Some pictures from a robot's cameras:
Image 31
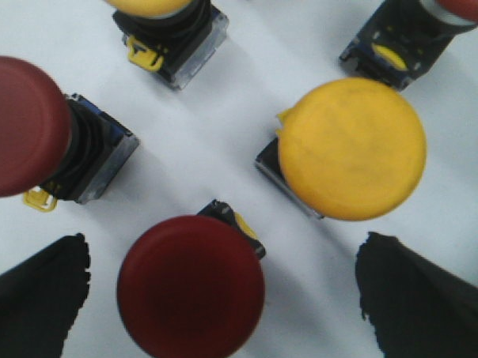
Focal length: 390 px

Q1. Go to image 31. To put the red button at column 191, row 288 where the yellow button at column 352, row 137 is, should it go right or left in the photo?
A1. Right.

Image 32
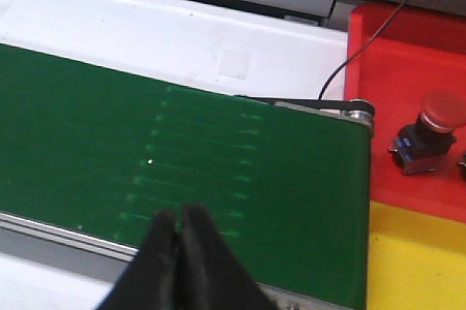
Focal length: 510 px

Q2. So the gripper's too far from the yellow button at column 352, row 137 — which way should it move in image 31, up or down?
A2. Up.

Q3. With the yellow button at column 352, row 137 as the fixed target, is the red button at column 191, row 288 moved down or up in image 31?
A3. Up.

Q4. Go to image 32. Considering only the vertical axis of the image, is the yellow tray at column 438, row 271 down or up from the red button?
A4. Down.

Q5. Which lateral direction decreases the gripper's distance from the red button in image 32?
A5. Right.

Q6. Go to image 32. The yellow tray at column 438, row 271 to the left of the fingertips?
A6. No.

